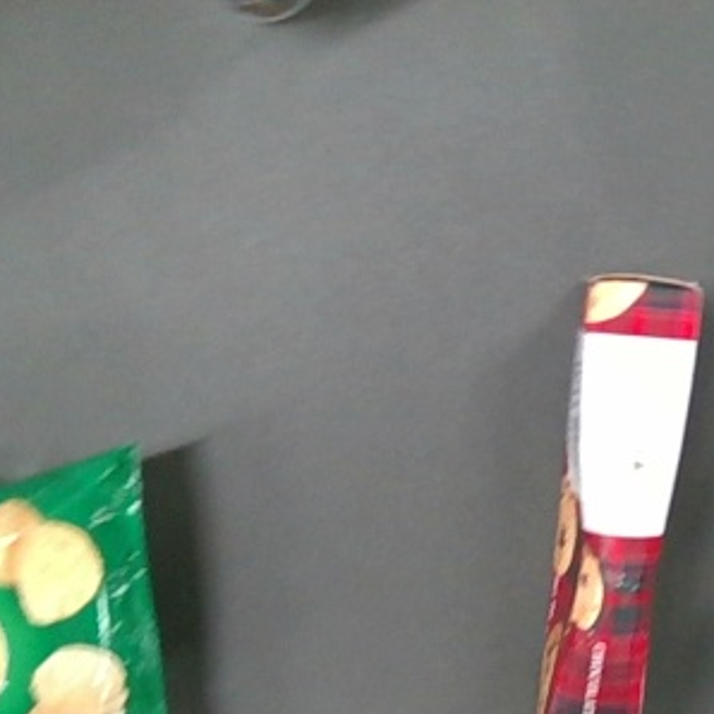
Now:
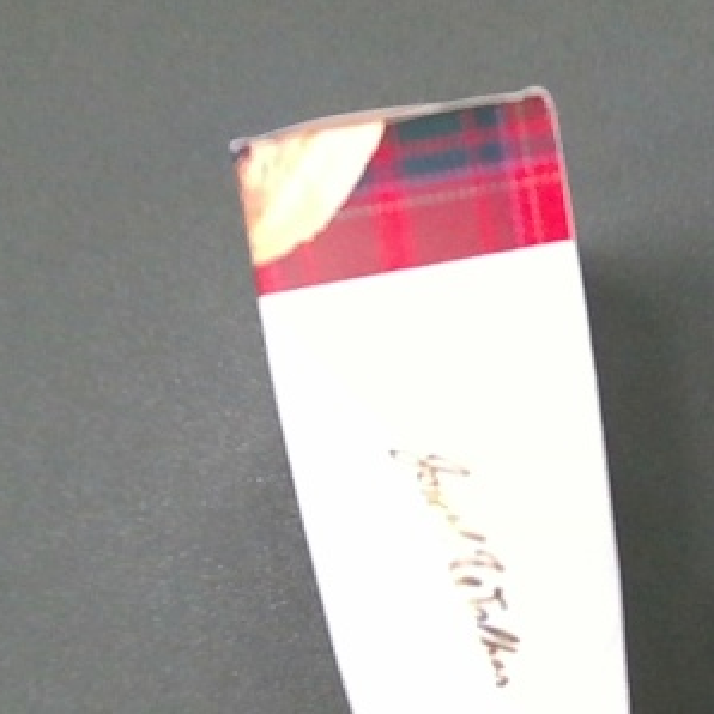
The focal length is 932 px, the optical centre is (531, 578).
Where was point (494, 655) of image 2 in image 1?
[635, 468]
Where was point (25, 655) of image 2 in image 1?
[391, 400]
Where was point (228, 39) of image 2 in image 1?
[565, 141]
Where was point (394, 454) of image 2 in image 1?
[630, 393]
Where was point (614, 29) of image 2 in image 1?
out of view
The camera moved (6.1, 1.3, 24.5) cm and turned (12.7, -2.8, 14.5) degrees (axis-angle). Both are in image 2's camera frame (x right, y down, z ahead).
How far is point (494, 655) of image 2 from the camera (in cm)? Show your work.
Match in image 1: (635, 468)
Lens distortion: small
Corrected for the turn = (635, 468) rotated by (-12.7, 2.8, -14.5) degrees = (676, 645)
Shift in x = 676 - 494 = 182 px
Pixels from centre = 676 - 531 = 145 px
Depth = (focal length · move right - pixels from centre · move ahead) / shift = (932 · 6.1 - 145 · 24.5) / 182 = (5685.2 - 3552.5) / 182 = 2132.7 / 182 = 11.7 cm
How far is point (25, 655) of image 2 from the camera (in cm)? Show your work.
Match in image 1: (391, 400)
Lens distortion: small
Corrected for the turn = (391, 400) rotated by (-12.7, 2.8, -14.5) degrees = (425, 641)
Shift in x = 425 - 25 = 400 px
Pixels from centre = 425 - 531 = -106 px
Depth = (focal length · move right - pixels from centre · move ahead) / shift = (932 · 6.1 - (-106) · 24.5) / 400 = (5685.2 - (-2597)) / 400 = 8282.2 / 400 = 20.7 cm
